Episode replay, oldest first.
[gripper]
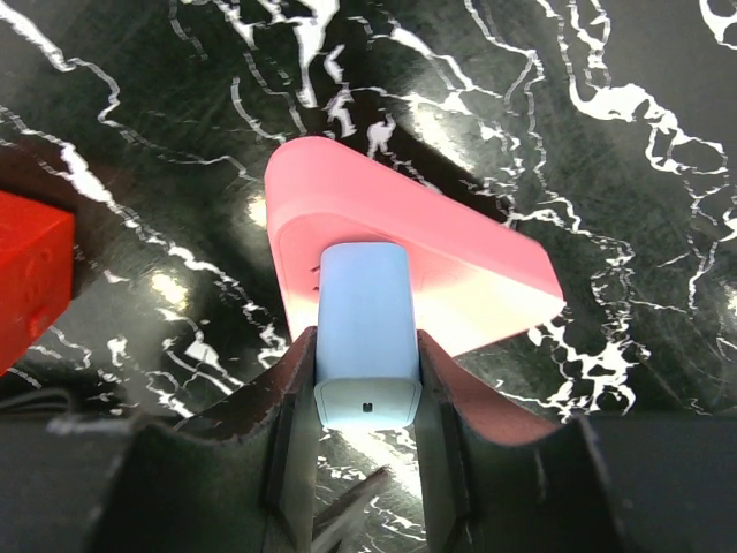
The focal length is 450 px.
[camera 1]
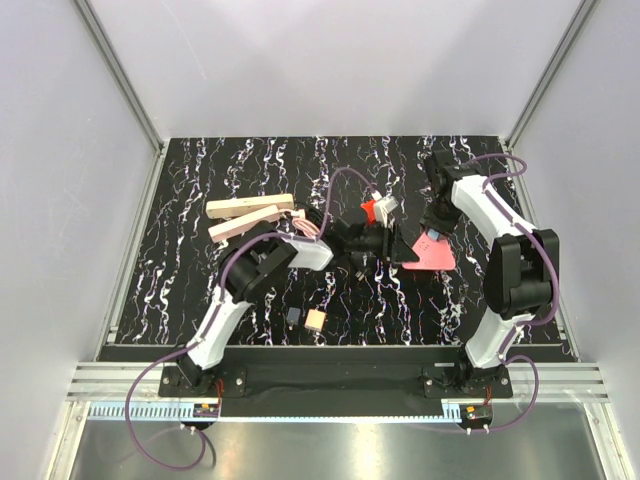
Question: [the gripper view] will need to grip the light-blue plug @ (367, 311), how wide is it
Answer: 26 mm.

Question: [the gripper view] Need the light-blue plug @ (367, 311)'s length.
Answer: 55 mm.

